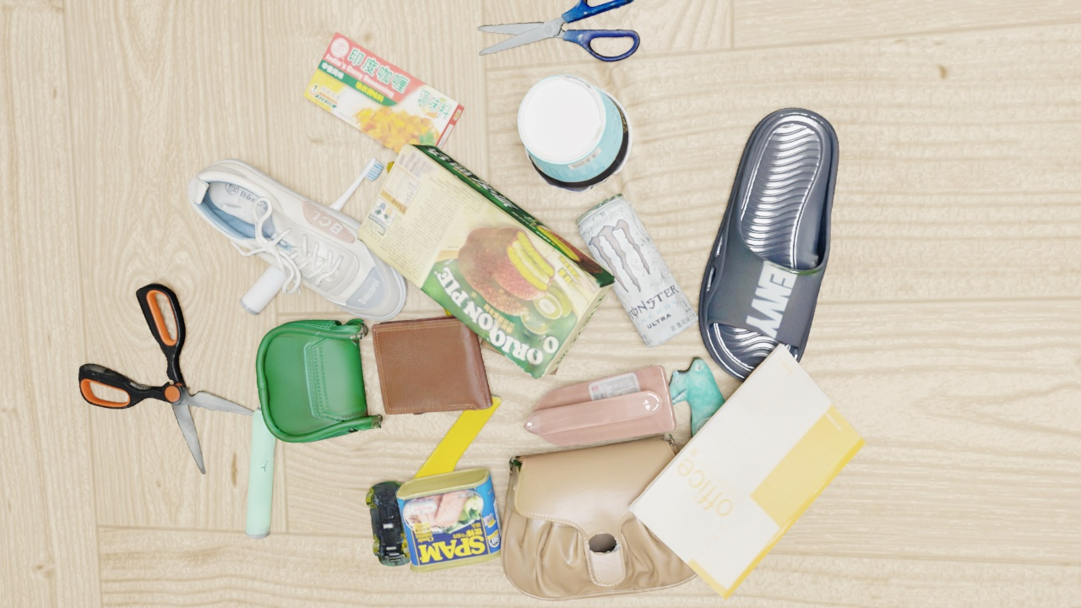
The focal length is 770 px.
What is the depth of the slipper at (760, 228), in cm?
72.3
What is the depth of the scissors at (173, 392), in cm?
89.1
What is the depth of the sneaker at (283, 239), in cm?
78.2
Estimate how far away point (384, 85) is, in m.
0.801
